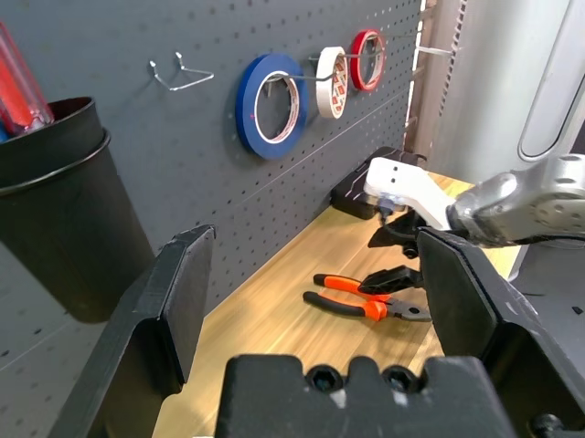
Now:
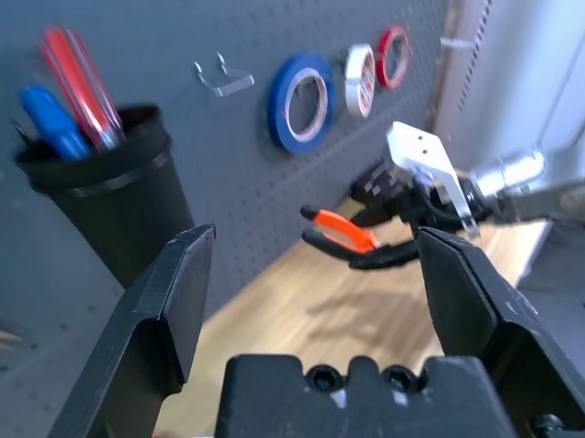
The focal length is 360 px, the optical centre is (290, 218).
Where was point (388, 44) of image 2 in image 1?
[361, 46]
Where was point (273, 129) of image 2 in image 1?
[241, 132]
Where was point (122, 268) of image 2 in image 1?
[55, 283]
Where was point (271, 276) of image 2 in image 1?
[248, 290]
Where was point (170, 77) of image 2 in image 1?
[120, 74]
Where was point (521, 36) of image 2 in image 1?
[495, 40]
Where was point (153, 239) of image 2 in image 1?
[87, 248]
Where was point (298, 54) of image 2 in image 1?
[265, 53]
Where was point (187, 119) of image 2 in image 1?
[143, 121]
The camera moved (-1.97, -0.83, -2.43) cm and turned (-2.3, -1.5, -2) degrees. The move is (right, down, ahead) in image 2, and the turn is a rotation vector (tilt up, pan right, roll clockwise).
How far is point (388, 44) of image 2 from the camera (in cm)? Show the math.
Match in image 1: (361, 46)
Lens distortion: small
With the camera's turn undone = (361, 46) rotated by (2.3, 1.5, 2) degrees = (379, 30)
Shift in y = 30 - 44 = -14 px
Pixels from centre = 30 - 218 = -188 px
Depth = (focal length * move down - pixels from centre * move ahead) / shift = (360 * (-0.83) - (-188) * (-2.43)) / (-14) = (-298.8 - 456.84) / (-14) = -755.64 / (-14) = 54.0 cm
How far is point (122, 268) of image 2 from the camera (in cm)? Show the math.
Match in image 1: (55, 283)
Lens distortion: small
With the camera's turn undone = (55, 283) rotated by (2.3, 1.5, 2) degrees = (68, 259)
Shift in x = 68 - 122 = -54 px
Pixels from centre = 68 - 290 = -222 px
Depth = (focal length * move right - pixels from centre * move ahead) / shift = (360 * (-1.97) - (-222) * (-2.43)) / (-54) = (-709.2 - 539.46) / (-54) = -1248.66 / (-54) = 23.1 cm
